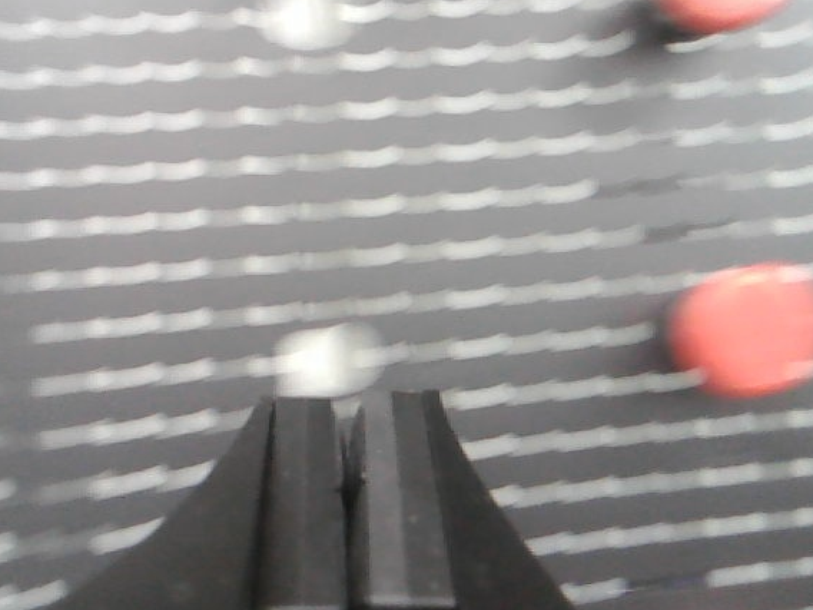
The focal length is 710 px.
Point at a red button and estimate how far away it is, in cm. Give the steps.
Position in the image: (745, 328)
Endpoints: (744, 268), (744, 395)
Apparent size = 395 − 268 = 127 px
True size ≈ 3.7 cm
Distance from the camera = focal length × true size / apparent size = 710 × 3.7 / 127 = 20.7 cm
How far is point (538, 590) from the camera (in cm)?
7.0
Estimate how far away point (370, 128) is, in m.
0.233
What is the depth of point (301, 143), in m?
0.231
